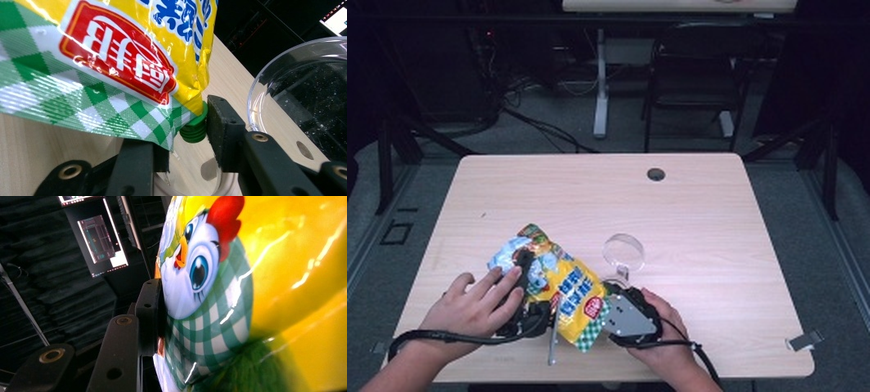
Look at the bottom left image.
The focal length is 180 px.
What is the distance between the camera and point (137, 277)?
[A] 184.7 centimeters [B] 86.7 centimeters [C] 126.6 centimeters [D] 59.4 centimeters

[A]

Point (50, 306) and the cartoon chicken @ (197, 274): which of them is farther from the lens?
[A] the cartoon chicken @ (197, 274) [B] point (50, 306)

[B]

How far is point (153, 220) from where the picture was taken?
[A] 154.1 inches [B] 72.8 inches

[B]

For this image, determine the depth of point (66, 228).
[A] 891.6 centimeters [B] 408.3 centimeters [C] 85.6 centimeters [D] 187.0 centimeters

[D]

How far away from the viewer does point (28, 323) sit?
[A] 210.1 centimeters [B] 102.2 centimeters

[A]

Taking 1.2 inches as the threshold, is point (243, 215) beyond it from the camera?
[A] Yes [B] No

[A]

